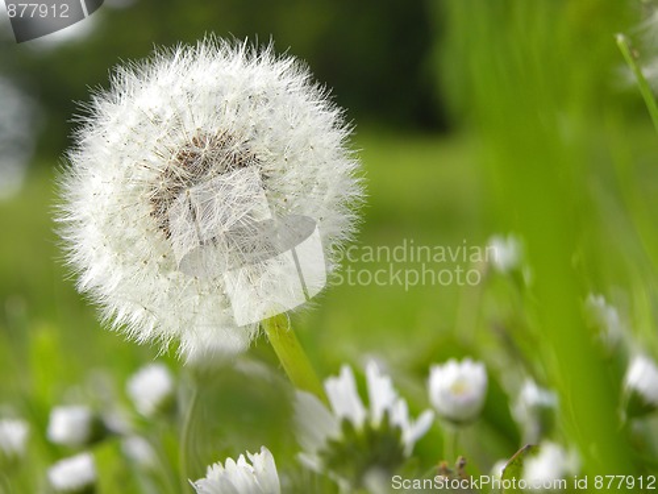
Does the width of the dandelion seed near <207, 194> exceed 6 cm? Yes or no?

no

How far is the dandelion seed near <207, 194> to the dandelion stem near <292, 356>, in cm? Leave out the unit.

2.6

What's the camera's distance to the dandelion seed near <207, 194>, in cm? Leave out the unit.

19.0

